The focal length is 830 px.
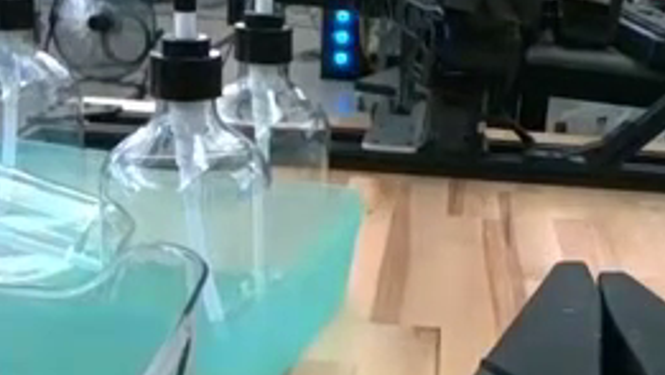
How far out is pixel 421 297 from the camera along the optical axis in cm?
42.6

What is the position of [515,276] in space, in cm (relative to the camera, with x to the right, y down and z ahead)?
(10.0, 4.9, 44.0)

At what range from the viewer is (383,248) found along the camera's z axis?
47.0 cm

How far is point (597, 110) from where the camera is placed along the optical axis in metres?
0.68

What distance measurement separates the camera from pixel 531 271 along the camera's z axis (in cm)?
44.6

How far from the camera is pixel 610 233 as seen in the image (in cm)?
48.6

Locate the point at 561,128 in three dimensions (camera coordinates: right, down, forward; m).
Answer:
(0.191, -0.049, 0.670)

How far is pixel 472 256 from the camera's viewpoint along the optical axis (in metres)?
0.46

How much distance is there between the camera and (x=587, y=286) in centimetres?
9.5

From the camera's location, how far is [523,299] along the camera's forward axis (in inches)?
16.63

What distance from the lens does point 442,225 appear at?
0.50m
